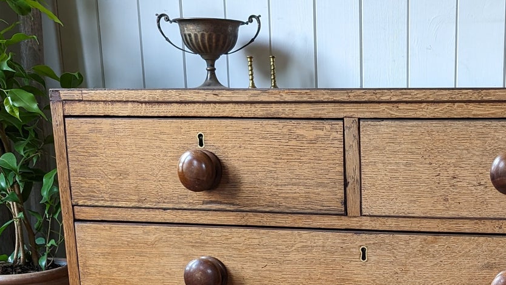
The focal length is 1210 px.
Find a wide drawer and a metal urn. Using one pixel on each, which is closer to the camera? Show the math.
Wide drawer: pixel (384, 279), depth ≈ 178.0 cm
Metal urn: pixel (208, 39), depth ≈ 205.1 cm
Depths: 178.0 < 205.1
Closer to the camera: wide drawer
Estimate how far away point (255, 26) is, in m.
2.18
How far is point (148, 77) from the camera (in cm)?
226.0
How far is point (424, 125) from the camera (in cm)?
171.3
